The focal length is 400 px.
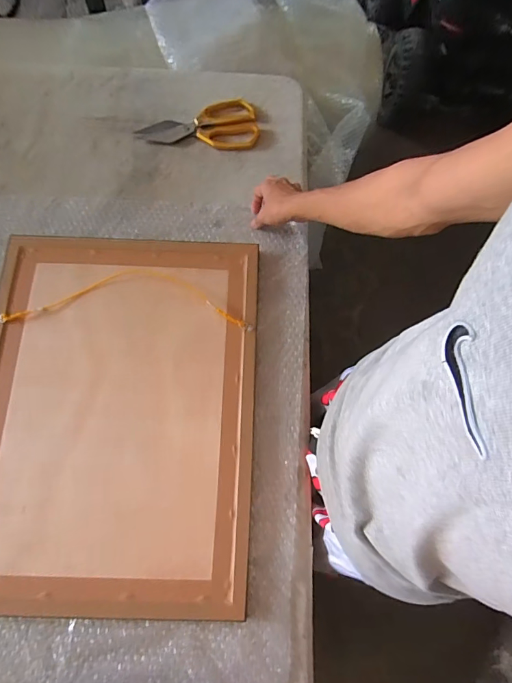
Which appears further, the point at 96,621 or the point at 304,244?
the point at 304,244

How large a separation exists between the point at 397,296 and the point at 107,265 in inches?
43.72

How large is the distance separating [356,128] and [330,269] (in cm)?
52.4

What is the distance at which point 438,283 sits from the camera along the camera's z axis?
1458mm

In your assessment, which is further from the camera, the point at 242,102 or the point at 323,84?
the point at 323,84

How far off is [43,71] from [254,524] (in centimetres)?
94.6

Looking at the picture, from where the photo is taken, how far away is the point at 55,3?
2.157 m

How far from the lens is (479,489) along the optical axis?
196mm

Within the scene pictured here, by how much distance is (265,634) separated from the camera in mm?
498

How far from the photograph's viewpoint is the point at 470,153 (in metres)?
0.327

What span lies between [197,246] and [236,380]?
0.243 meters

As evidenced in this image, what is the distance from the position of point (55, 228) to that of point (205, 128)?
33.4 cm

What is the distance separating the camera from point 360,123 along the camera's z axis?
967 mm

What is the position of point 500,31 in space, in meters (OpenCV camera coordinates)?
(0.829, -1.034, 1.445)

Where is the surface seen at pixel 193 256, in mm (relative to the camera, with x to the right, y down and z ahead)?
(-105, -135, 690)

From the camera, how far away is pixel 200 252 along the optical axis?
694 mm

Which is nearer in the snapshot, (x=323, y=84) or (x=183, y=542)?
(x=183, y=542)

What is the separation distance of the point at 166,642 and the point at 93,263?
0.578 meters

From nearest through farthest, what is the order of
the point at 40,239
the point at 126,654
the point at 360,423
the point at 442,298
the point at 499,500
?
the point at 499,500
the point at 360,423
the point at 126,654
the point at 40,239
the point at 442,298

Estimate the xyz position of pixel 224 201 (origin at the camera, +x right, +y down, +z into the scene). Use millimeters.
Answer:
(-55, -243, 744)

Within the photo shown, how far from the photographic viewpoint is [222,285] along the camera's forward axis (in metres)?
0.672

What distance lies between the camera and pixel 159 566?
520 mm

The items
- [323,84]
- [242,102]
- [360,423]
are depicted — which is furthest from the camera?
[323,84]
